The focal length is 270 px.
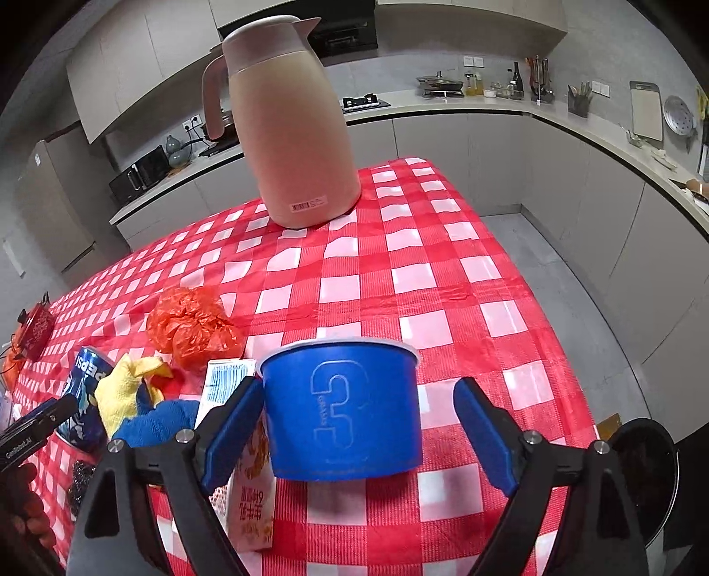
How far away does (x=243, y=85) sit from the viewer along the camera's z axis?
0.621ft

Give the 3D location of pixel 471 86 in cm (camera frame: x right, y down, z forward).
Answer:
(78.7, -150.8, 130.1)

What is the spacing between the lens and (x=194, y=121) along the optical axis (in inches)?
56.14

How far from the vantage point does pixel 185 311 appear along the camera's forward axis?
7.44 inches

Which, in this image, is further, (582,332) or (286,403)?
(582,332)

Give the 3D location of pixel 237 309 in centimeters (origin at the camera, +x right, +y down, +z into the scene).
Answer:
(-11.6, 0.4, 24.6)

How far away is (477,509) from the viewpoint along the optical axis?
105mm

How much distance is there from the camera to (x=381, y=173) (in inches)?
15.32

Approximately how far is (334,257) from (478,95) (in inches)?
79.00

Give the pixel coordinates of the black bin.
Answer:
(644, 478)

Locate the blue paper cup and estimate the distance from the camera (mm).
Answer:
[343,407], 92 mm

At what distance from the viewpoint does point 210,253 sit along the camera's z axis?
33.9 centimetres

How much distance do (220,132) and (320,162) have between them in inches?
5.99

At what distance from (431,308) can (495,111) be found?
1.666 metres

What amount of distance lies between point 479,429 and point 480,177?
1.788 meters

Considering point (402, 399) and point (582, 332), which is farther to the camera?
point (582, 332)

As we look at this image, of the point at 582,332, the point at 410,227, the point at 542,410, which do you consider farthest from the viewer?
the point at 582,332

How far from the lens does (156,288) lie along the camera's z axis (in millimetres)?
321

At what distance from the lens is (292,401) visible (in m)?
0.096

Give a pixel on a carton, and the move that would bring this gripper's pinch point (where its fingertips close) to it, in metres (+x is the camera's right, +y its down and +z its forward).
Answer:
(252, 496), offset (-0.056, 0.064, -0.020)
